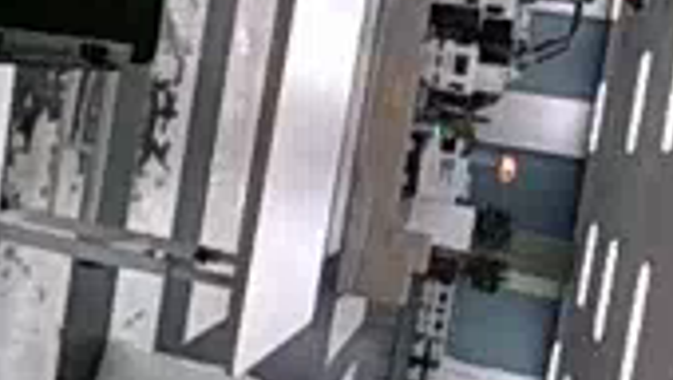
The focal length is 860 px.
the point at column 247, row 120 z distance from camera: 12.1 feet
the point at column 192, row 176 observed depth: 10.4 feet
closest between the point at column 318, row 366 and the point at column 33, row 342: the point at column 33, row 342
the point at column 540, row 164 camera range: 40.7 feet
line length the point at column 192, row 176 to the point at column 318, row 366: 12.8 feet
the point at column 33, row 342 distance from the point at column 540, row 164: 35.6 feet
